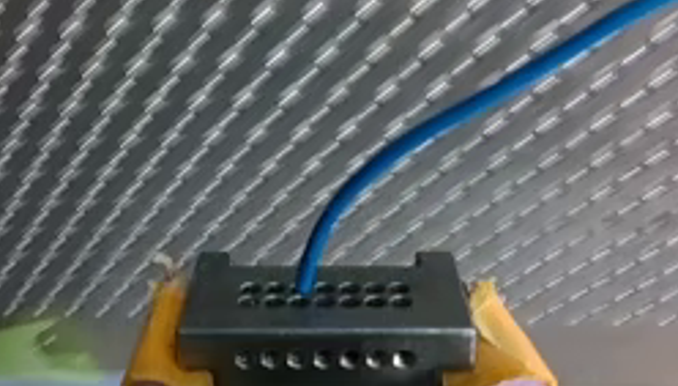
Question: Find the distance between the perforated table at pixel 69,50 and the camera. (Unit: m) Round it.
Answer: Roughly 0.33 meters from the viewpoint.

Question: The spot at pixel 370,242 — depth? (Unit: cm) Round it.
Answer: Roughly 39 centimeters.

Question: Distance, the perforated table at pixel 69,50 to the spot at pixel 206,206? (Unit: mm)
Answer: The distance is about 98 millimeters.

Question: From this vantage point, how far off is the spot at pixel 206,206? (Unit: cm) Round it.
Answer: Looks like 39 centimeters.

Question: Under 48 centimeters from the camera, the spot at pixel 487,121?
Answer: yes

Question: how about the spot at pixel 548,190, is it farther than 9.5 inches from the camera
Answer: yes

